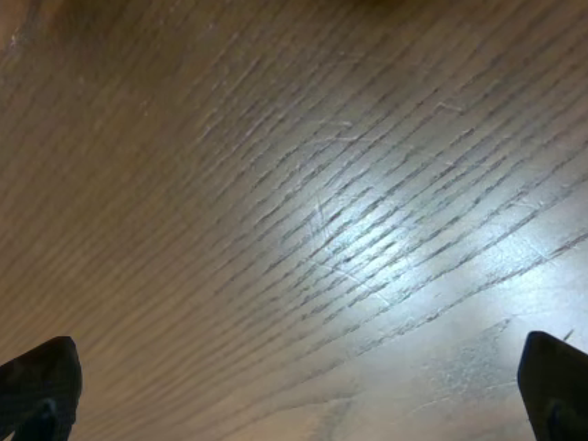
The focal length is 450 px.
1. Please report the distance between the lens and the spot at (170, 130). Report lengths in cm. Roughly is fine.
14
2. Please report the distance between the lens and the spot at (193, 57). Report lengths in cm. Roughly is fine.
13
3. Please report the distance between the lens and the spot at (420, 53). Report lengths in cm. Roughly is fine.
12
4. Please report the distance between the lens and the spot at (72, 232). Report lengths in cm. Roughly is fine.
17
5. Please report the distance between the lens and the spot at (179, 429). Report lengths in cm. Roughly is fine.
22
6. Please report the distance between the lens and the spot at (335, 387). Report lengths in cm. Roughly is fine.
19
